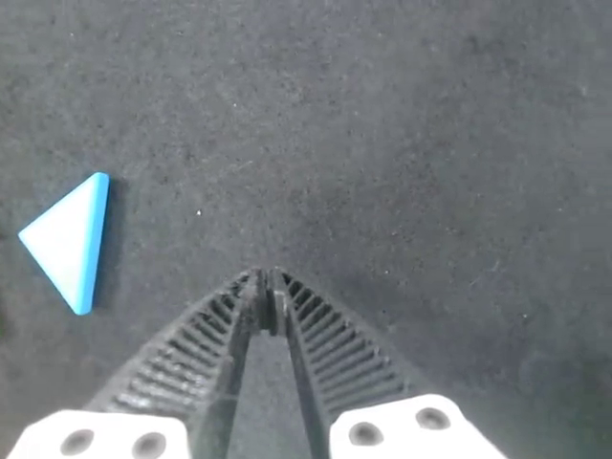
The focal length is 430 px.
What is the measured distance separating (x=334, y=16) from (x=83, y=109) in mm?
93

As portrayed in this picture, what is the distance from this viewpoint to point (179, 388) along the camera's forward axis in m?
0.083

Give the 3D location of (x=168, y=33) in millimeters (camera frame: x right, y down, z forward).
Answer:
(-46, -66, 153)

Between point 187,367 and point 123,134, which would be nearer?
point 187,367

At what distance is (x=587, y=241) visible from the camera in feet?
0.456

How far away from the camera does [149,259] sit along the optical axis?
0.491 feet

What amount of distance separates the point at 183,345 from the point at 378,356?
4.2 cm

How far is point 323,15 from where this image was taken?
0.149 meters

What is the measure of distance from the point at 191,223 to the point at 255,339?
0.148 feet

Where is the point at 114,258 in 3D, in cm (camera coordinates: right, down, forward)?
(-6.4, 1.3, 15.1)

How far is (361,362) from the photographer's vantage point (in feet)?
0.298

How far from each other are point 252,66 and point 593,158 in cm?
11.6

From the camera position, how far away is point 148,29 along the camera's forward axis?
0.154 meters

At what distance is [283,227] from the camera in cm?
14.6

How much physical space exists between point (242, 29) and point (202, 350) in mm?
111

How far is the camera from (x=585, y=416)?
0.137 m

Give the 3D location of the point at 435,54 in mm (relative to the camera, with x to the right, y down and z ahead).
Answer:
(45, -56, 145)

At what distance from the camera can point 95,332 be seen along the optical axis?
0.150 m

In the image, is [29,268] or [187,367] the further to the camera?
[29,268]

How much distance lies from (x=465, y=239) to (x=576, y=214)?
0.117 ft
